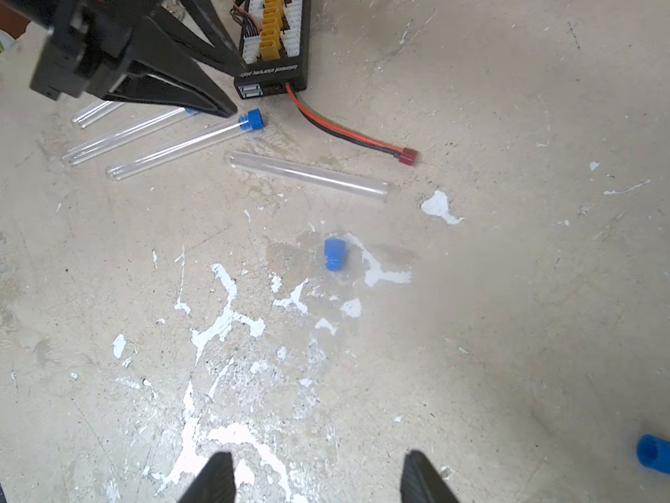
[INFO] the black connector board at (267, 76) lateral offset from jaws: Left by 4.6 centimetres.
[INFO] hand-frame displacement to the tube at (373, 188): Right by 4.5 centimetres, up by 0.6 centimetres, forward by 22.9 centimetres.
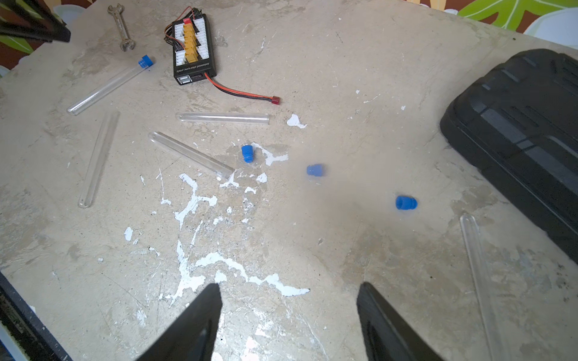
[INFO] the blue stopper at (404, 202) lateral offset from jaws: Right by 13.9 centimetres.
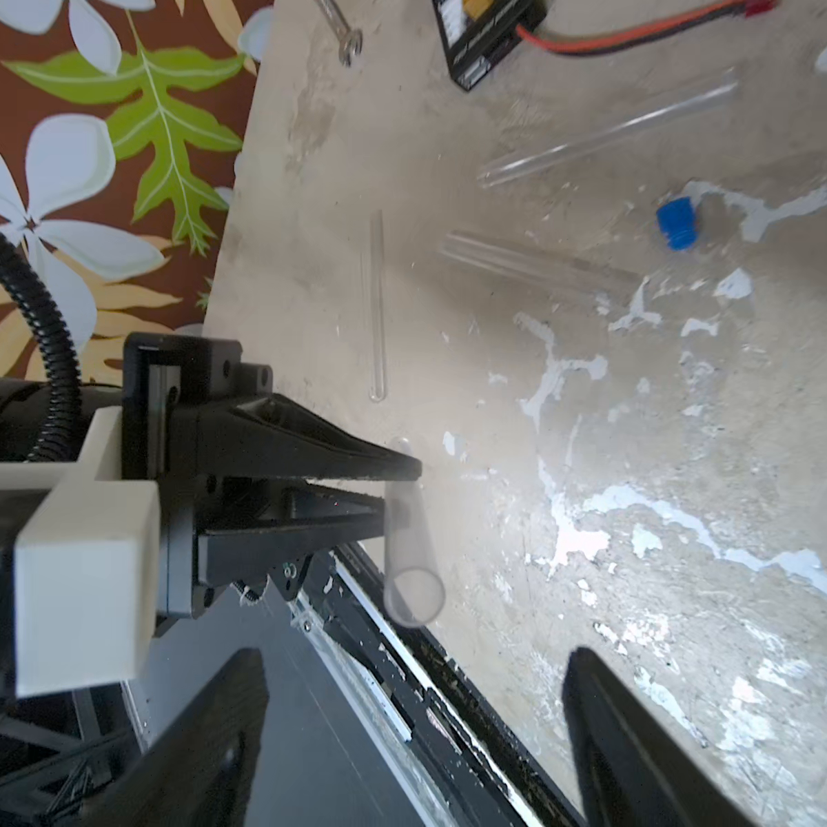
[INFO] the blue stopper at (677, 211) lateral offset from jaws: Right by 13.0 centimetres.
